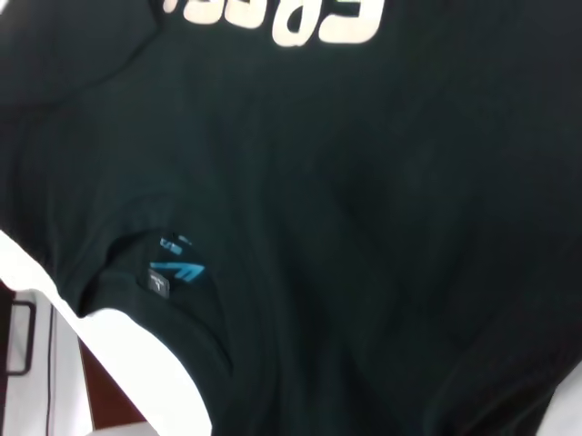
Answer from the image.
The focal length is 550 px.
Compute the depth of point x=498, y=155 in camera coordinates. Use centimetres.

Point x=498, y=155 sits about 22.3 centimetres away.

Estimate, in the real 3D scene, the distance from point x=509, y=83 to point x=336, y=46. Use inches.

Roughly 3.3 inches in a straight line.

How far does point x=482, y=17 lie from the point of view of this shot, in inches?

Point x=482, y=17 sits about 8.9 inches away.

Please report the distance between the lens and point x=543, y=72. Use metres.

Somewhere near 0.213 metres.

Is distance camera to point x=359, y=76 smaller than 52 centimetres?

Yes.

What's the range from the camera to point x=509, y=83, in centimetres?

Somewhere near 22.0 centimetres.

